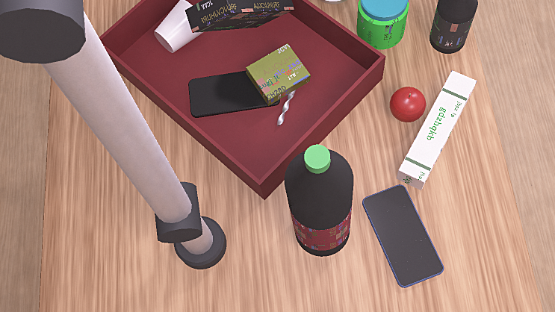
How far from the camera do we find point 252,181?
0.99 metres

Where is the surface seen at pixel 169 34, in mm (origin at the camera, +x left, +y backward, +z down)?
(189, -1107, -212)

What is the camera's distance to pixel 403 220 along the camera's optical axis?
100.0 centimetres

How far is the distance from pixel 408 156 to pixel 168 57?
1.544 ft

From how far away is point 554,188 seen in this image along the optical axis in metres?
1.75

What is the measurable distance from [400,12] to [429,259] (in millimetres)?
402

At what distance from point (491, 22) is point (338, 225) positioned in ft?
4.43

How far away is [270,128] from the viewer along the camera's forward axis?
1087 mm

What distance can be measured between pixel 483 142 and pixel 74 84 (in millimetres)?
753

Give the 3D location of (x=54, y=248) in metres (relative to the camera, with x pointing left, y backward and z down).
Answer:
(0.367, -1.040, 0.152)

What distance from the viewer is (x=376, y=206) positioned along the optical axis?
1.01m

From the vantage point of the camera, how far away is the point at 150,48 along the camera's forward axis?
1.17 meters

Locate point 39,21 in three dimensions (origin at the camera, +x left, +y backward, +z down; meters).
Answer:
(0.147, -0.391, -0.083)

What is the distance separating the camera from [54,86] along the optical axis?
115.9 cm

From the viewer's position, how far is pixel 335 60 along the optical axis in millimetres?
1126

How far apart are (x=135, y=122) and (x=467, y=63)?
713 mm

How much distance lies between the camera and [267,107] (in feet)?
3.61
